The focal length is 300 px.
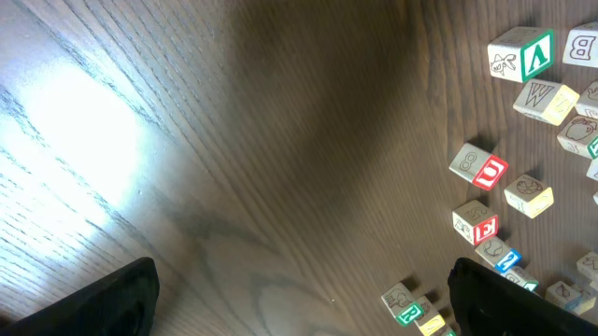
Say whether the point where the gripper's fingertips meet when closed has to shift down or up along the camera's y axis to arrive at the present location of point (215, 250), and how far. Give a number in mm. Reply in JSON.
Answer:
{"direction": "down", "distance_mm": 37}

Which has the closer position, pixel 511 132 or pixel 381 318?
pixel 511 132

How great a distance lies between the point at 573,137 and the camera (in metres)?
0.315

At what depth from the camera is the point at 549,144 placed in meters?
0.330

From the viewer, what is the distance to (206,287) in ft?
0.907

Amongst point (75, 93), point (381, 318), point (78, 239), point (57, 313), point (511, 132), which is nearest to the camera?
point (57, 313)

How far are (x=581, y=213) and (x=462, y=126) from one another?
29.1 cm

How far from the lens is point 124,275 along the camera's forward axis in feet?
0.261

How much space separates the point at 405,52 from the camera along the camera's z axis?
0.759 feet

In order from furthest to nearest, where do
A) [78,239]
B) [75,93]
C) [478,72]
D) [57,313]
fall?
1. [478,72]
2. [78,239]
3. [75,93]
4. [57,313]

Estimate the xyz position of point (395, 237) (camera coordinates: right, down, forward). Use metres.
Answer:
(0.101, 0.073, 0.322)

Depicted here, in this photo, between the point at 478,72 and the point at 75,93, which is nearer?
the point at 75,93

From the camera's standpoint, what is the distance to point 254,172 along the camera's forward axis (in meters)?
0.239

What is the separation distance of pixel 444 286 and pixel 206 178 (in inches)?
13.40

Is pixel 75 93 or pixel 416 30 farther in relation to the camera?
pixel 416 30

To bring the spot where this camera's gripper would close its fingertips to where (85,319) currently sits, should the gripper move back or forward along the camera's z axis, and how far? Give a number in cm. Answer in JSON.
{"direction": "back", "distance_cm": 3.0}

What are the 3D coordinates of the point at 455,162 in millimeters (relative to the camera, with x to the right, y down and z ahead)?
(150, -6, 294)

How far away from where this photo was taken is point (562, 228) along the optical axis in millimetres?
417

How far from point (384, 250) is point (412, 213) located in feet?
0.168

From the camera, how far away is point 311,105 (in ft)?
0.747

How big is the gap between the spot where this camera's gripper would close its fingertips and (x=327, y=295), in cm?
26.1

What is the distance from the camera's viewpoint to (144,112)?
19.6 centimetres

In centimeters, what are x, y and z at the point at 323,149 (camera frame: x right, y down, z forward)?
(1.8, -1.6, 24.8)

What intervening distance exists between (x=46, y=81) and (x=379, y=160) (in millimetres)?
241

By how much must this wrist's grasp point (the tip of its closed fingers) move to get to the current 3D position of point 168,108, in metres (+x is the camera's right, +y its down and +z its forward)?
(-0.086, -0.073, 0.104)

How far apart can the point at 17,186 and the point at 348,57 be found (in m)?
0.237

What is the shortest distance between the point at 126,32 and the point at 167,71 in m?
0.029
